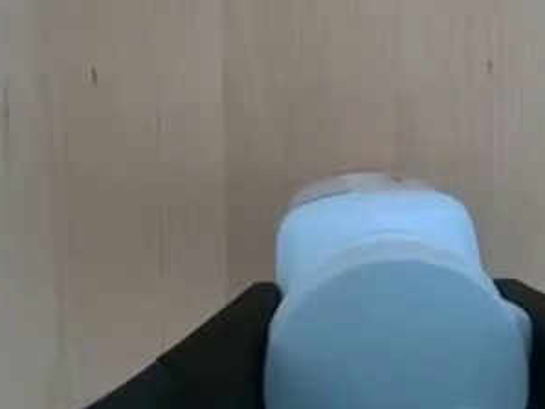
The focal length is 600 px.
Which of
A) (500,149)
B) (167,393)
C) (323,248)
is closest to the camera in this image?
(167,393)

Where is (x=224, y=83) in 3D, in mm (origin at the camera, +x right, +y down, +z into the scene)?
(-12, -33, 164)

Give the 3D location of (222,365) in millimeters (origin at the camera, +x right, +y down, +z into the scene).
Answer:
(-6, 20, 73)

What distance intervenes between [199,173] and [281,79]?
0.034 m

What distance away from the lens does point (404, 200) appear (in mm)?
104

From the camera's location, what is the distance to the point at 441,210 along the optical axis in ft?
0.340

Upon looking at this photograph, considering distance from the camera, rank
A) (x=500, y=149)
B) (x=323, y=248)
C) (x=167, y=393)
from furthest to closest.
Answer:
(x=500, y=149) → (x=323, y=248) → (x=167, y=393)

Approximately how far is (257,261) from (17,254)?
0.068 m

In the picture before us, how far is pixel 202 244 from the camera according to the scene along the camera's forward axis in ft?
0.560

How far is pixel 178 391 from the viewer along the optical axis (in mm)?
67

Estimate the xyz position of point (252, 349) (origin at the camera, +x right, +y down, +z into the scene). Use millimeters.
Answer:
(-3, 20, 83)

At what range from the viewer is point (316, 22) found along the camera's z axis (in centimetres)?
16.0

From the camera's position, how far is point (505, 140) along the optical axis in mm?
160

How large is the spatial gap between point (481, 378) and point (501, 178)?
0.302 feet

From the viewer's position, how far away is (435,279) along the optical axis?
8.2 centimetres

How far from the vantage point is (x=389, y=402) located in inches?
3.29

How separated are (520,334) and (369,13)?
0.340 feet

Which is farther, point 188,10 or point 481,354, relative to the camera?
point 188,10

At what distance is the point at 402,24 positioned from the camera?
0.158 m

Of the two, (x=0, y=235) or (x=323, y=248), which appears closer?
(x=323, y=248)

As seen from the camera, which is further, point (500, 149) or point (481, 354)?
point (500, 149)

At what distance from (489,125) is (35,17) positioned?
0.126m
